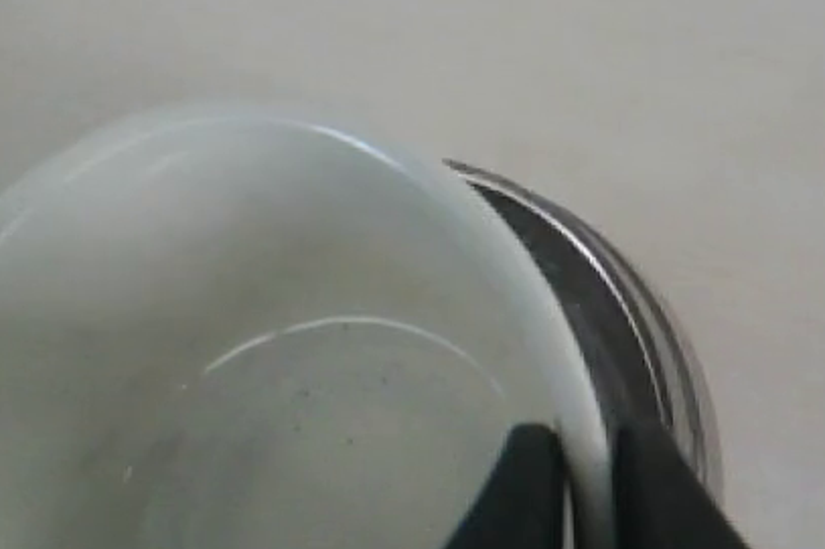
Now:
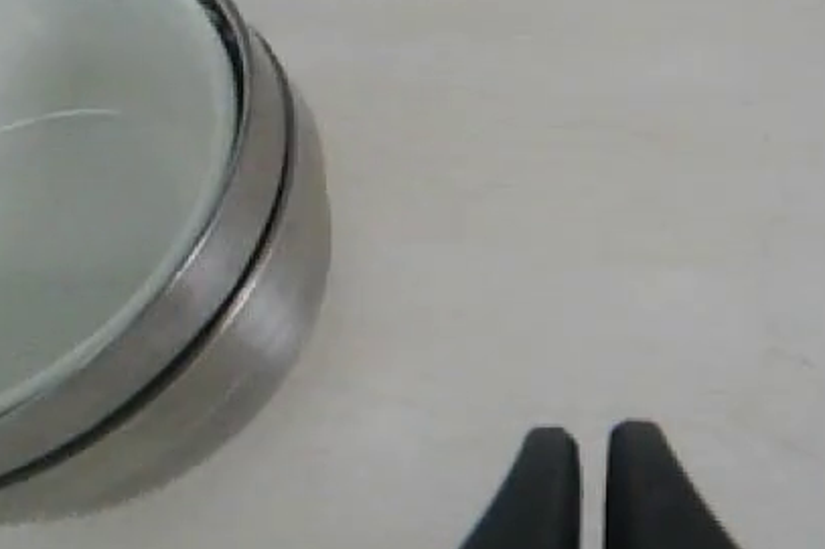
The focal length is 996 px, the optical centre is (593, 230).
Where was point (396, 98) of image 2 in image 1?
[776, 248]
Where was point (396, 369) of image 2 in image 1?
out of view
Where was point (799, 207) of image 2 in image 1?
out of view
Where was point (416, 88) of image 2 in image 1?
[801, 239]
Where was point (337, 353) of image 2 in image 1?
out of view
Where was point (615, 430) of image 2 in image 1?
on the gripper
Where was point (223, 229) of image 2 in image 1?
out of view
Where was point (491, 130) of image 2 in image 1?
out of view
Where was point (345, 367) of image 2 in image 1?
out of view
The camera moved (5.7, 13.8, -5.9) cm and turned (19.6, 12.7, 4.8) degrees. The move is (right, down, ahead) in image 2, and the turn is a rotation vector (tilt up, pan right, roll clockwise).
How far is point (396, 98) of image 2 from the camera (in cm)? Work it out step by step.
In image 1: (776, 248)
Lens distortion: small
Corrected for the turn = (776, 248) rotated by (-19.6, -12.7, -4.8) degrees = (572, 596)
Disparity in y = 596 − 98 = 498 px
Pixels from centre = 596 − 230 = 366 px
Depth = (focal length × move down − pixels from centre × move ahead) ÷ disparity = (996 × 13.8 − 366 × (-5.9)) ÷ 498 = (13744.8 − (-2159.4)) ÷ 498 = 15904.2 ÷ 498 = 31.9 cm
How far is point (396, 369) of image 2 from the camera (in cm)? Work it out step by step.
In image 1: out of view, so can't triangulate
Estimated depth ≈ 26.9 cm
